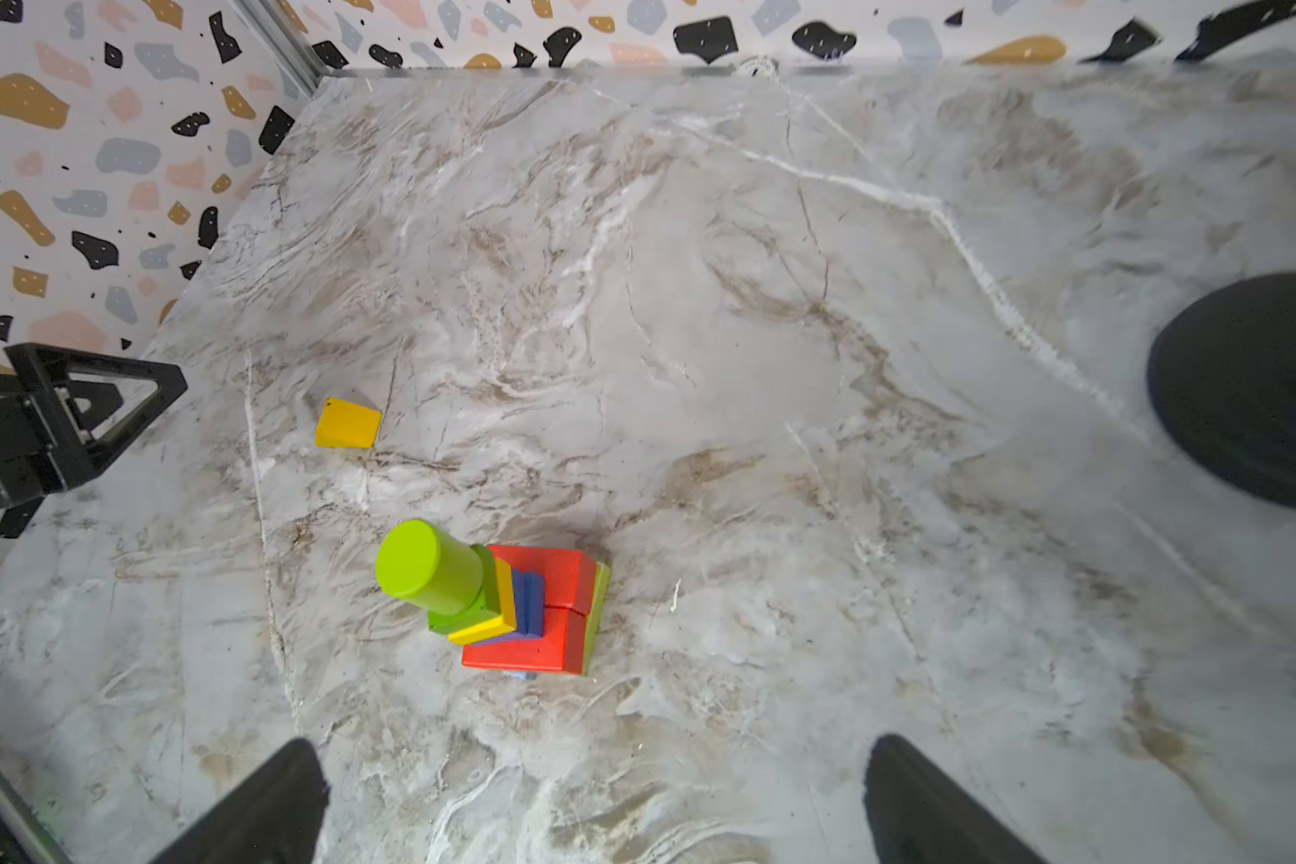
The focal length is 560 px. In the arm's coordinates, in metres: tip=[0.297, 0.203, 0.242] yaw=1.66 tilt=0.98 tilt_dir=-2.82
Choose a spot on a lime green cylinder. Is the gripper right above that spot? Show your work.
Lime green cylinder: at (428, 568)
Spot straight below the gripper: (731, 757)
Offset right in the image: about -0.092 m
Offset up in the image: about 0.061 m
Image right, in the arm's axes = (cos(yaw), sin(yaw)) = (cos(1.66), sin(1.66)) = (-0.089, 0.996)
Image up, in the arm's axes = (-sin(yaw), cos(yaw)) = (-0.996, -0.089)
Move = offset right * image right + offset up * image up = -0.092 * (-0.089, 0.996) + 0.061 * (-0.996, -0.089) = (-0.053, -0.097) m
Goal = tip + move = (0.297, 0.203) + (-0.053, -0.097) = (0.244, 0.106) m
Distance to move = sqrt((-0.053)^2 + (-0.097)^2) = 0.111 m
Lined up (within 0.02 m)? 0.111 >= 0.02, so no
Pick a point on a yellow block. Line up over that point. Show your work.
Yellow block: at (351, 426)
Spot straight below the gripper: (731, 757)
Offset right in the image: about -0.265 m
Offset up in the image: about 0.215 m
Image right, in the arm's axes = (cos(yaw), sin(yaw)) = (cos(1.66), sin(1.66)) = (-0.089, 0.996)
Image up, in the arm's axes = (-sin(yaw), cos(yaw)) = (-0.996, -0.089)
Move = offset right * image right + offset up * image up = -0.265 * (-0.089, 0.996) + 0.215 * (-0.996, -0.089) = (-0.191, -0.283) m
Goal = tip + move = (0.297, 0.203) + (-0.191, -0.283) = (0.106, -0.080) m
Distance to move = sqrt((-0.191)^2 + (-0.283)^2) = 0.341 m
Lined up before moving (within 0.02 m)? 0.341 >= 0.02, so no
